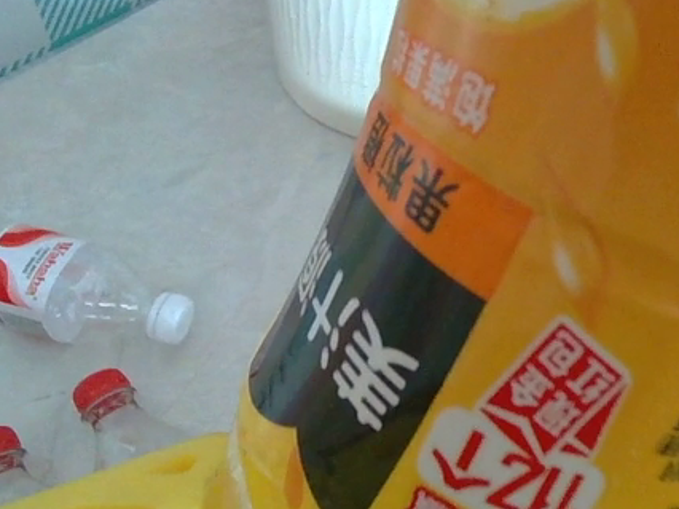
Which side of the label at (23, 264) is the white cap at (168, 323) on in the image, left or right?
Right

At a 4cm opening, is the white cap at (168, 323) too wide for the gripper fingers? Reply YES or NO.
NO

